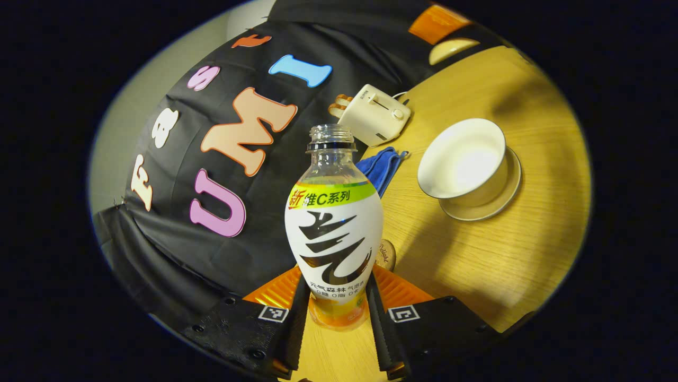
3D dist the surface at 296,206 to the surface at 352,240: 1.3 inches.
spatial distance the surface at 340,293 to the surface at 310,102: 33.6 inches.
range to the surface at 296,206: 3.3 inches.
far object the surface at 352,240 vs the surface at 435,243: The surface at 435,243.
